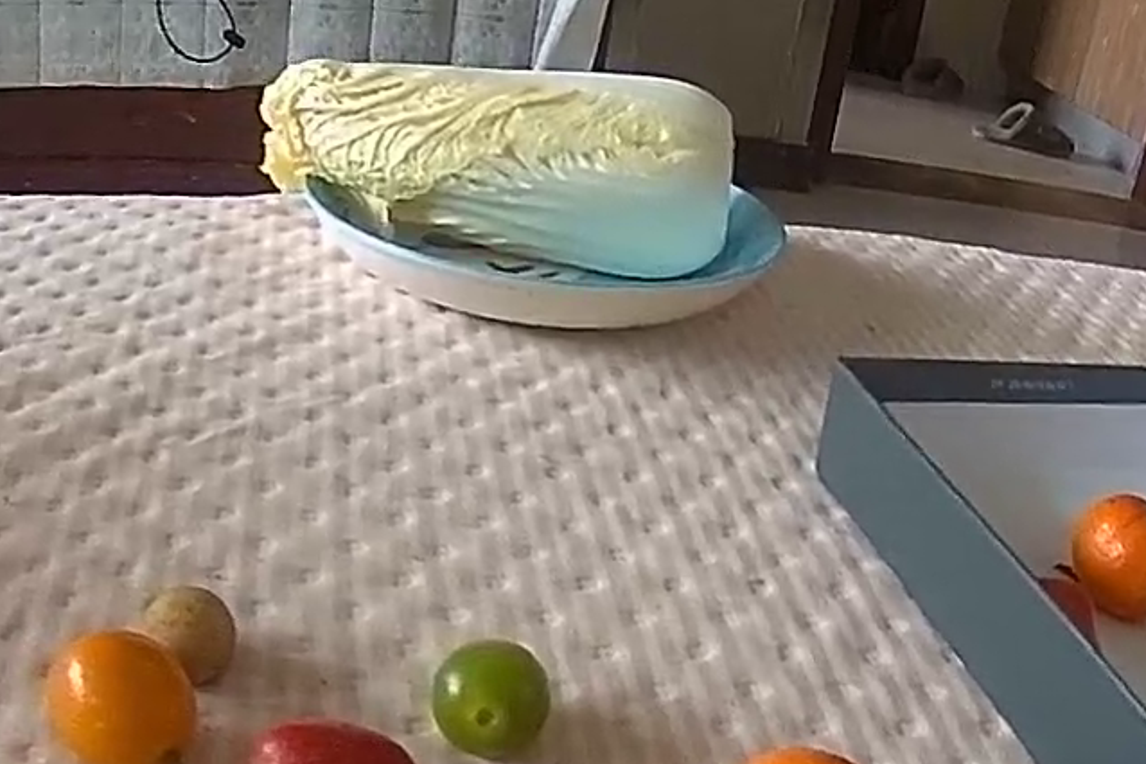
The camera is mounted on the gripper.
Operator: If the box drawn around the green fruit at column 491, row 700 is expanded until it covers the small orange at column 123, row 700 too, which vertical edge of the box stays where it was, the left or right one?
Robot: Right.
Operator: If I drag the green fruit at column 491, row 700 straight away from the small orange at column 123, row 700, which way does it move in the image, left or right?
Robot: Right.
